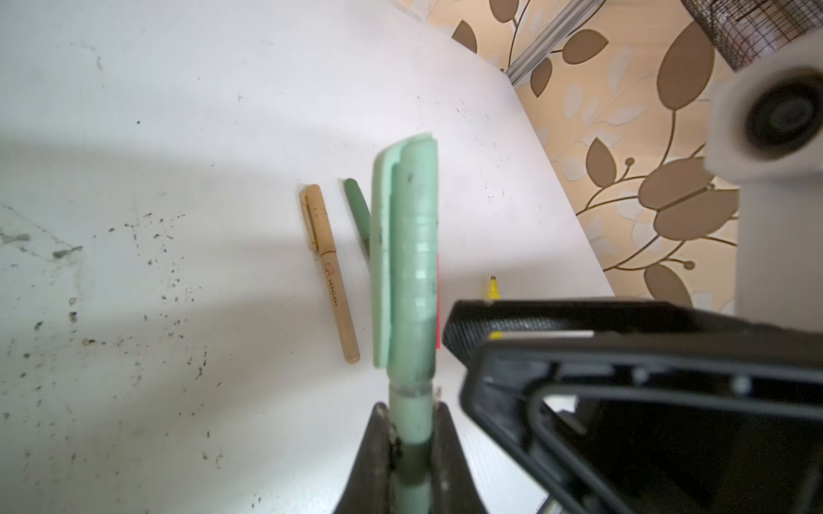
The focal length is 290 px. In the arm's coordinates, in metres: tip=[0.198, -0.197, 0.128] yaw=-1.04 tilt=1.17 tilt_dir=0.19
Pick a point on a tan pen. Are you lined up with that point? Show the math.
Tan pen: pixel (331, 275)
Going straight down, the gripper lands at: (293, 436)
Gap right in the picture: about 0.002 m
Gap up in the picture: about 0.097 m
Picture right, in the arm's axes = (cos(yaw), sin(yaw)) = (cos(-1.04), sin(-1.04)) = (0.506, -0.862)
Picture up, in the arm's axes = (-sin(yaw), cos(yaw)) = (0.862, 0.506)
Move = gap right * picture right + gap up * picture up = 0.002 * (0.506, -0.862) + 0.097 * (0.862, 0.506) = (0.085, 0.047) m
New position = tip + move = (0.198, -0.197) + (0.085, 0.047) = (0.283, -0.150) m
Length of the move = sqrt(0.085^2 + 0.047^2) = 0.097 m
Lined up (within 0.02 m)? 0.097 >= 0.02, so no
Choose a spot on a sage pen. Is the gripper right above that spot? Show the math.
Sage pen: pixel (409, 396)
Going straight down, the gripper lands at: (293, 436)
Gap right in the picture: about -0.011 m, ignoring height (the point only appears right of the landing spot because of the viewpoint)
Gap up in the picture: about 0.003 m
Picture right, in the arm's axes = (cos(yaw), sin(yaw)) = (cos(-1.04), sin(-1.04)) = (0.506, -0.862)
Picture up, in the arm's axes = (-sin(yaw), cos(yaw)) = (0.862, 0.506)
Move = gap right * picture right + gap up * picture up = -0.011 * (0.506, -0.862) + 0.003 * (0.862, 0.506) = (-0.003, 0.011) m
New position = tip + move = (0.198, -0.197) + (-0.003, 0.011) = (0.195, -0.186) m
Length of the move = sqrt((-0.003)^2 + 0.011^2) = 0.011 m
Lined up (within 0.02 m)? 0.011 < 0.02, so yes
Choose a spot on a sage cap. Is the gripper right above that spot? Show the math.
Sage cap: pixel (407, 249)
Going straight down, the gripper lands at: (293, 436)
Gap right in the picture: about -0.027 m, ignoring height (the point only appears right of the landing spot because of the viewpoint)
Gap up in the picture: about 0.035 m
Picture right, in the arm's axes = (cos(yaw), sin(yaw)) = (cos(-1.04), sin(-1.04)) = (0.506, -0.862)
Picture up, in the arm's axes = (-sin(yaw), cos(yaw)) = (0.862, 0.506)
Move = gap right * picture right + gap up * picture up = -0.027 * (0.506, -0.862) + 0.035 * (0.862, 0.506) = (0.017, 0.041) m
New position = tip + move = (0.198, -0.197) + (0.017, 0.041) = (0.215, -0.156) m
Length of the move = sqrt(0.017^2 + 0.041^2) = 0.044 m
Lined up (within 0.02 m)? 0.044 >= 0.02, so no
